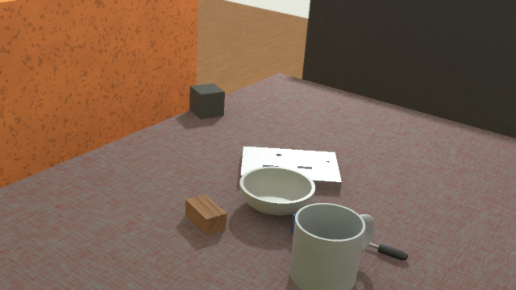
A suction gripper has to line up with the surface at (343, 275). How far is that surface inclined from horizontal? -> ~89°.
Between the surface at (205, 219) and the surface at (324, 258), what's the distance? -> ~16.9 centimeters.
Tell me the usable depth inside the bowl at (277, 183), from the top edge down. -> ~2.6 centimeters.
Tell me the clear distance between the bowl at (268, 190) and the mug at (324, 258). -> ~6.3 centimeters.
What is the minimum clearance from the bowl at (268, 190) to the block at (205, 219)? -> ~3.8 centimeters.
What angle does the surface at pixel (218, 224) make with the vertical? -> ~0°.
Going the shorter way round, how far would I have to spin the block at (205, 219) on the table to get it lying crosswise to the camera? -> ~56°.
